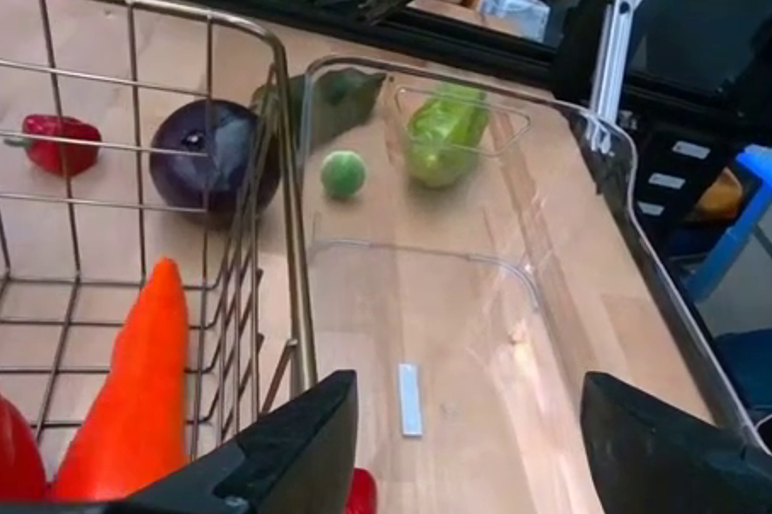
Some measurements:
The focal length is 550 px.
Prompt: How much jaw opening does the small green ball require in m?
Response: 0.027

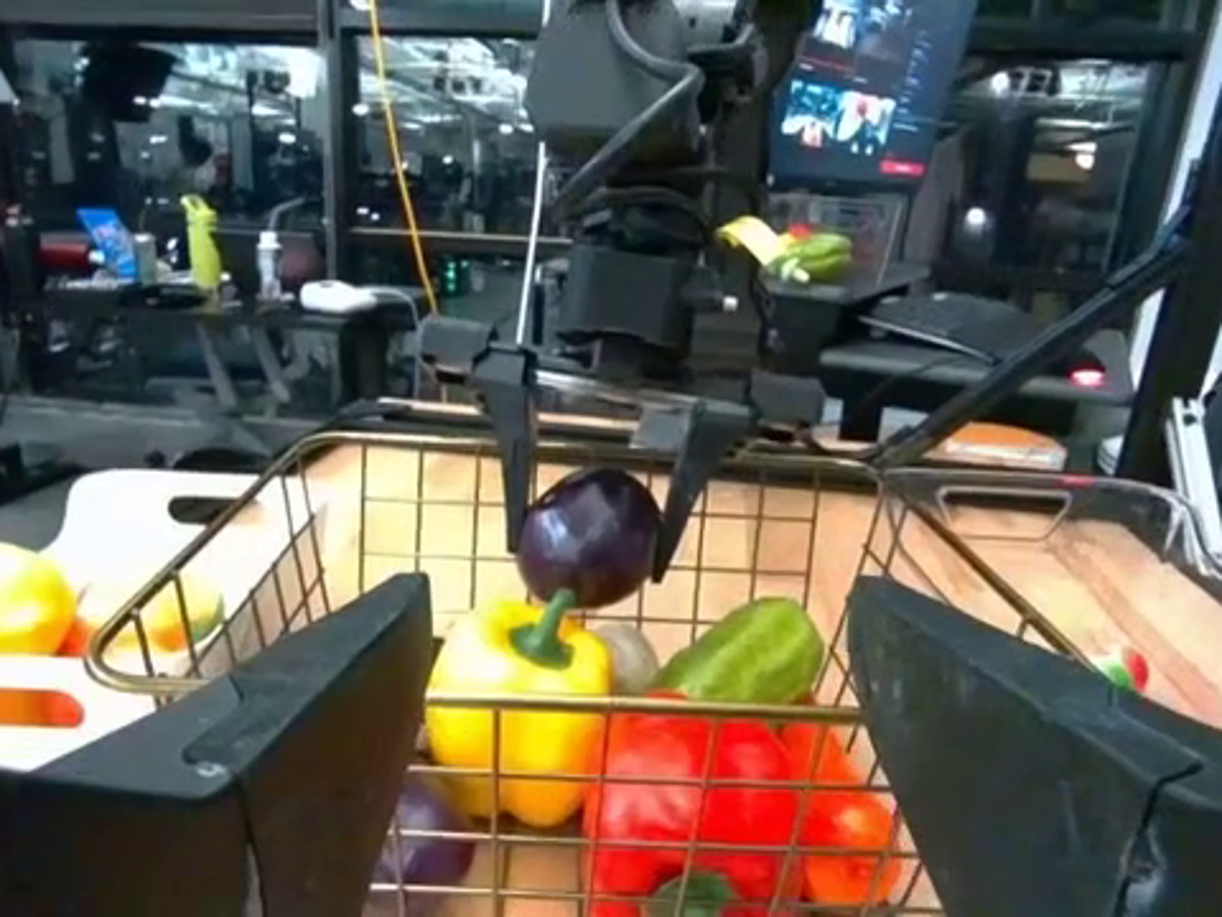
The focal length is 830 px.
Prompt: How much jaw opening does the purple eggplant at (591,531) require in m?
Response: 0.056

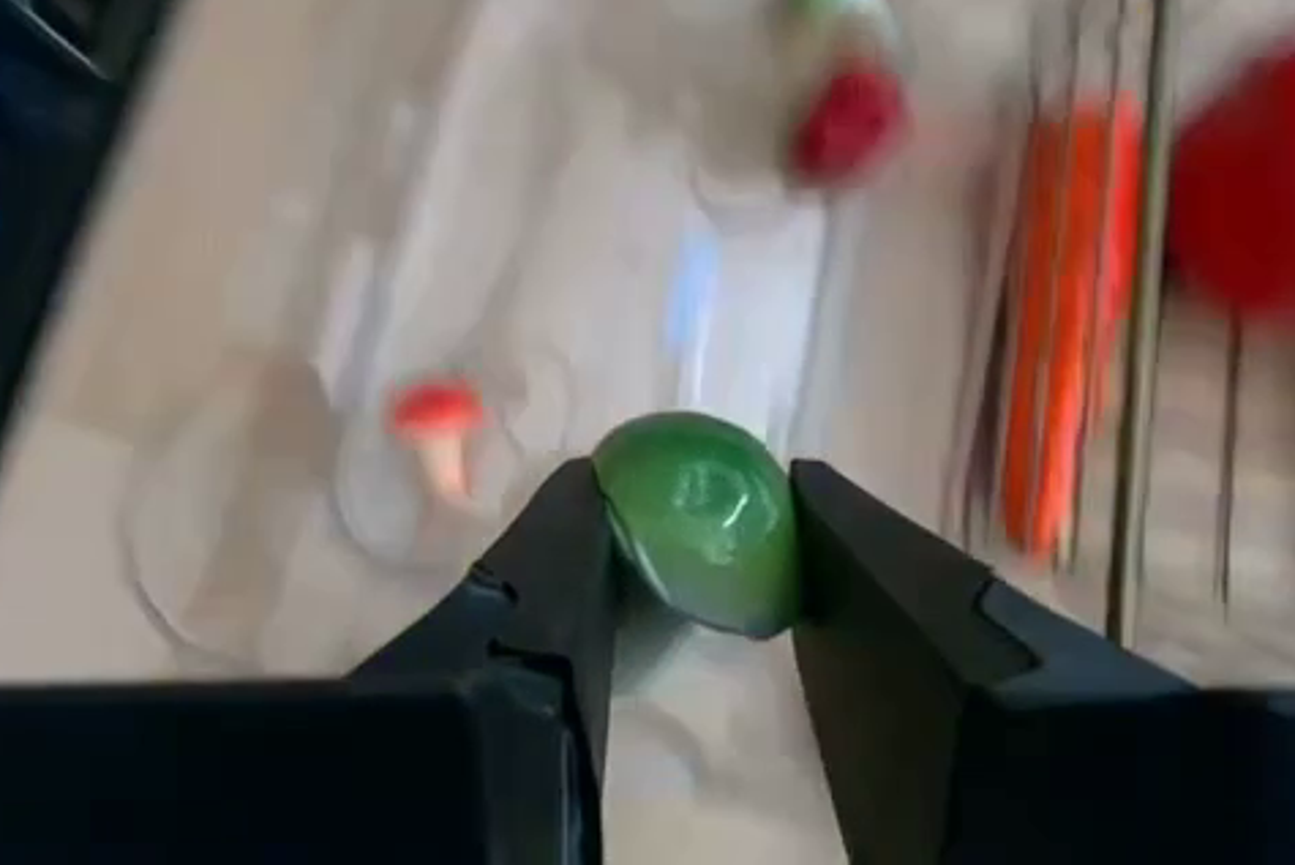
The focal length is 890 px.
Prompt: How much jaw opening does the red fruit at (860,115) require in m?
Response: 0.026

